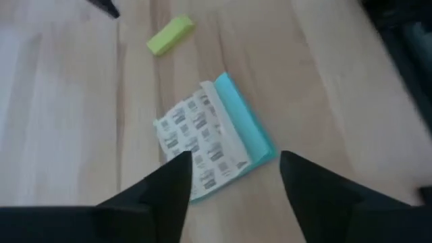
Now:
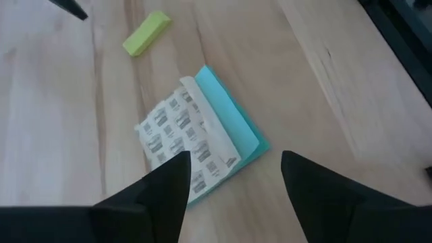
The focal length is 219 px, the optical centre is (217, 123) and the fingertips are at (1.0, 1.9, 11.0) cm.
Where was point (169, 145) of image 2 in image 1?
[185, 143]
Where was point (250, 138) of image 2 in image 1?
[261, 145]
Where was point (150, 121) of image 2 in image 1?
[168, 119]
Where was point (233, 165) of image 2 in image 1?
[243, 167]
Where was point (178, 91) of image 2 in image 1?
[197, 94]
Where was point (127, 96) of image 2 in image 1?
[148, 92]
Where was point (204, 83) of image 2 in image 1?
[222, 89]
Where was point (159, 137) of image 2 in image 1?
[175, 134]
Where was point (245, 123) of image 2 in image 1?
[257, 130]
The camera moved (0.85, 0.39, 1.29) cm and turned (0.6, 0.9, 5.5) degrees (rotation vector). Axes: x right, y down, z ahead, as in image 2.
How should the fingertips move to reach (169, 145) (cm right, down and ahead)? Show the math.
Match in image 1: (185, 143)
Lens distortion: small
With the camera's turn undone = (185, 143) rotated by (-0.6, -0.9, -5.5) degrees = (184, 149)
Parallax in x = 184 - 169 = 15 px
Pixels from centre = 184 - 217 = -33 px
Depth = (focal length * move right - pixels from centre * move ahead) / parallax = (219 * 0.85 - (-33) * 1.29) / 15 = (186.15 - (-42.57)) / 15 = 228.72 / 15 = 15.2 cm
Right of the camera = (x - centre x) * depth / focal length = (169 - 217) * 15.2 / 219 = -3.3 cm
Down from the camera = (y - centre y) * depth / focal length = (145 - 123) * 15.2 / 219 = 1.5 cm
Offset = (right, down, depth) - fingertips = (-3.3, 1.5, 15.2) - (1.0, 1.9, 11.0) = (-4.3, -0.4, 4.2) cm
Between the fingers? no
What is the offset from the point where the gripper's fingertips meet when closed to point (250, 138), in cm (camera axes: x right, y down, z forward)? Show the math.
Match in image 1: (261, 145)
Lens distortion: small
With the camera's turn undone = (261, 145) rotated by (-0.6, -0.9, -5.5) degrees = (259, 143)
Parallax in x = 259 - 250 = 9 px, too small to triangulate
Depth by eye: about 13.5 cm
Right of the camera = (x - centre x) * depth / focal length = (250 - 217) * 13.5 / 219 = 2.0 cm
Down from the camera = (y - centre y) * depth / focal length = (138 - 123) * 13.5 / 219 = 0.9 cm
Offset = (right, down, depth) - fingertips = (2.0, 0.9, 13.5) - (1.0, 1.9, 11.0) = (1.0, -1.0, 2.5) cm
Between the fingers? no
